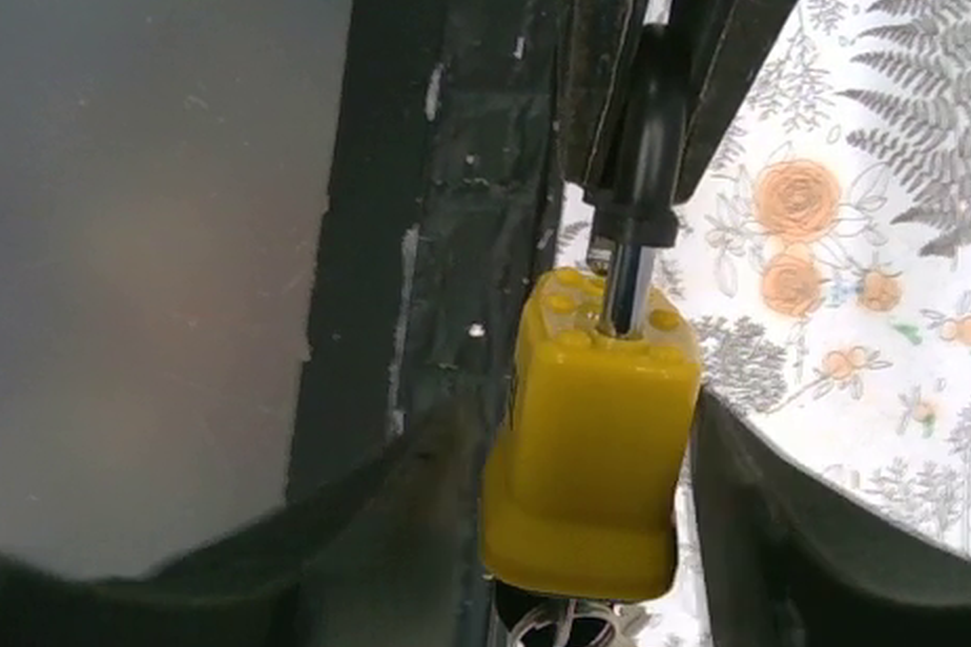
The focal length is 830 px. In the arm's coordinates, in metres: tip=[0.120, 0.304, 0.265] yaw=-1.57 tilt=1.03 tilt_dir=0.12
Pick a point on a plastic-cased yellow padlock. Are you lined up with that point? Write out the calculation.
Plastic-cased yellow padlock: pixel (593, 442)
Where the gripper would land if it went straight down: (579, 411)
Offset right in the image: about 0.011 m
Offset up in the image: about -0.005 m
Image right, in the arm's axes = (cos(yaw), sin(yaw)) = (cos(-1.57), sin(-1.57)) = (0.001, -1.000)
Image up, in the arm's axes = (-sin(yaw), cos(yaw)) = (1.000, 0.001)
Move = offset right * image right + offset up * image up = 0.011 * (0.001, -1.000) + (-0.005) * (1.000, 0.001) = (-0.005, -0.011) m
New position = tip + move = (0.120, 0.304) + (-0.005, -0.011) = (0.115, 0.293) m
Length of the move = sqrt((-0.005)^2 + (-0.011)^2) = 0.012 m
Lined up (within 0.02 m)? 0.012 < 0.02, so yes
